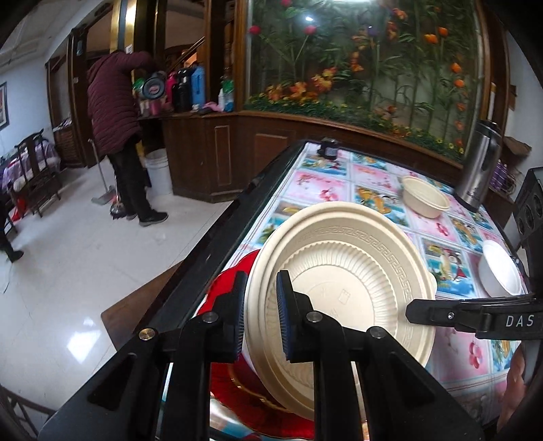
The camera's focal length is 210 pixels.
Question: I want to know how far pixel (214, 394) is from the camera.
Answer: 13.7cm or so.

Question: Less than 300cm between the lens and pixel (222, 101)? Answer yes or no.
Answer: Yes.

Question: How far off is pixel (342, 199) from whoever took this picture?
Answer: Around 41.1cm.

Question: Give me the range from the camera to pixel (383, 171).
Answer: Pixel (383, 171) sits about 55.9cm away.

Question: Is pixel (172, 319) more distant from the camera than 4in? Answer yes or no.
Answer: Yes.

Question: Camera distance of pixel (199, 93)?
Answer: Roughly 132.1cm from the viewpoint.

